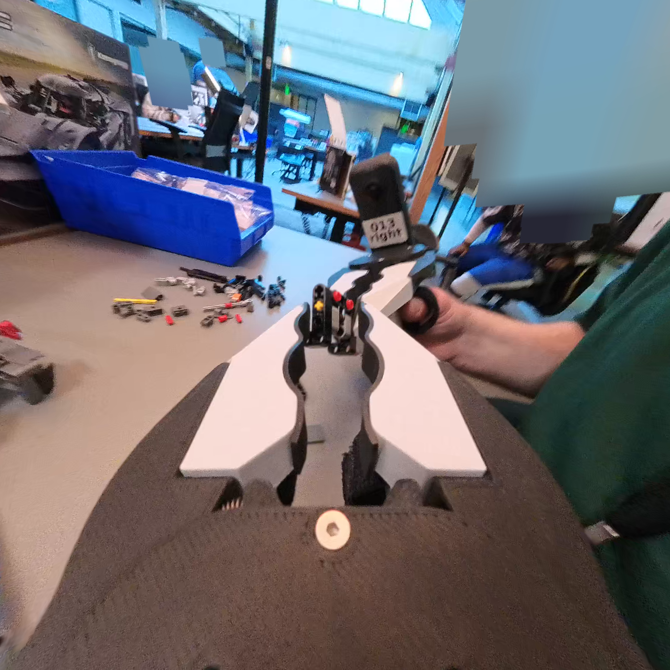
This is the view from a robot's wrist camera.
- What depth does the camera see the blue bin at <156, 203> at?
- About 40.7 centimeters
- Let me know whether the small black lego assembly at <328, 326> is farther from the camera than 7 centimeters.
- Yes
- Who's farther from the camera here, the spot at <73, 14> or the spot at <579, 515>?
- The spot at <73, 14>
